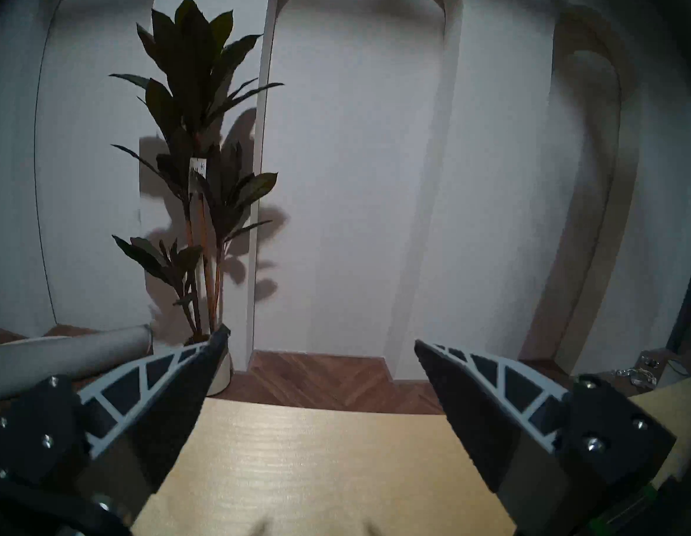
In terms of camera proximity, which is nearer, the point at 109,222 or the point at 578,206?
the point at 109,222

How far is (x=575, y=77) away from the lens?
4.326ft

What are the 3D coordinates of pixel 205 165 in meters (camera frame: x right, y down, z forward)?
(-0.509, -0.376, 0.980)

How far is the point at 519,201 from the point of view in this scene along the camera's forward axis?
1322 mm

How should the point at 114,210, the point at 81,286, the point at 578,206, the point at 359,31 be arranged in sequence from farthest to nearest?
the point at 578,206 > the point at 81,286 > the point at 114,210 > the point at 359,31

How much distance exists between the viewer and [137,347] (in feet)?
4.17

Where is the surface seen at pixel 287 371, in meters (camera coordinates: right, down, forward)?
(-0.310, 0.560, 1.511)

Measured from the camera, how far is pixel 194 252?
2.889 ft

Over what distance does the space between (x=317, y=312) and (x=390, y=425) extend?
4.179ft

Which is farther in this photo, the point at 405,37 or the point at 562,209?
the point at 562,209

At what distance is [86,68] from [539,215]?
100.19 inches

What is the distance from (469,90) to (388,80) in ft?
1.21

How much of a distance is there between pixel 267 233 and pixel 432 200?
0.81 m

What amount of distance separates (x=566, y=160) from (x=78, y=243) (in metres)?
2.77

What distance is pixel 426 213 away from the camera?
134.5 centimetres

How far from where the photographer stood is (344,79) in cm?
122.8

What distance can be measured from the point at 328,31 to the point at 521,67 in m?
0.88

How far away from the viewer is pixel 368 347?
5.668ft

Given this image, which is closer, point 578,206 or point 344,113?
point 344,113

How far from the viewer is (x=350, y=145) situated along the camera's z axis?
133.2 cm

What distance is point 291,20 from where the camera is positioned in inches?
43.84

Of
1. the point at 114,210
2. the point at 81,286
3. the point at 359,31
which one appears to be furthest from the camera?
the point at 81,286

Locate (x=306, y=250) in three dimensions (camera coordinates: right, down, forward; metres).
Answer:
(-0.203, -0.091, 1.481)
